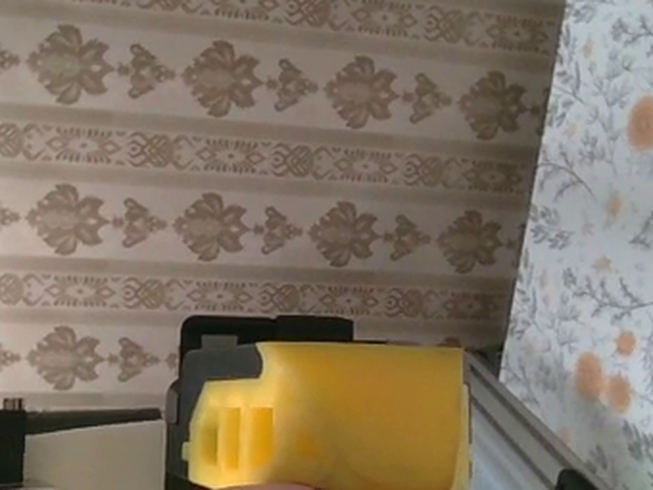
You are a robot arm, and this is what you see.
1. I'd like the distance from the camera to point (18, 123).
671 millimeters
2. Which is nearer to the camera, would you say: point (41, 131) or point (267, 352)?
point (267, 352)
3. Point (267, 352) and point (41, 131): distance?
621 millimeters
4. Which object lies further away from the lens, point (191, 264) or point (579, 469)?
point (191, 264)
